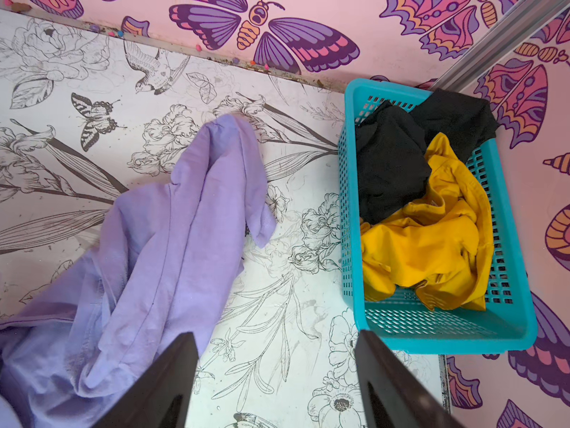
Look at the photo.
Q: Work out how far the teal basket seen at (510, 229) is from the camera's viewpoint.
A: 14.4 inches
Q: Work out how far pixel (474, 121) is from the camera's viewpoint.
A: 15.9 inches
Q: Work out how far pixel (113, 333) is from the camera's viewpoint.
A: 9.9 inches
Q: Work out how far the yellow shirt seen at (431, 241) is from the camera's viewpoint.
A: 12.7 inches
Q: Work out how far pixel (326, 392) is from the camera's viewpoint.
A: 13.8 inches
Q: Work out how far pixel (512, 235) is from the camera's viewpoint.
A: 14.3 inches
